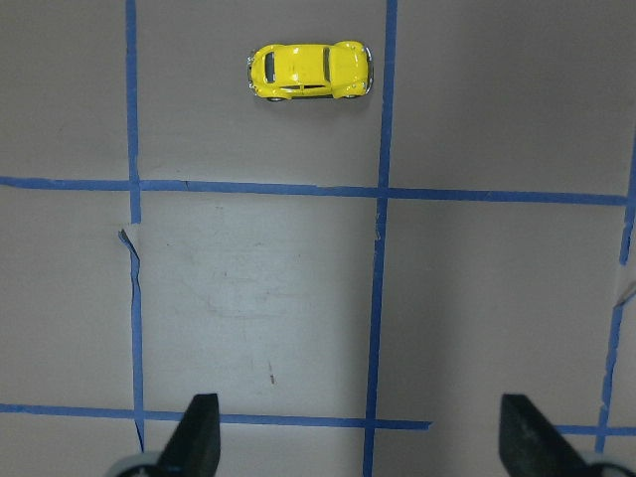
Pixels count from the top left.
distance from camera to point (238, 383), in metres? roughly 0.474 metres
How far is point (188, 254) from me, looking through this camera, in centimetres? roughly 45.6 centimetres
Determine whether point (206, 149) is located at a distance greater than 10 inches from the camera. yes
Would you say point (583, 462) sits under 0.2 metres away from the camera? yes
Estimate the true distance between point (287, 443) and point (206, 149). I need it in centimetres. roughly 31.3 centimetres
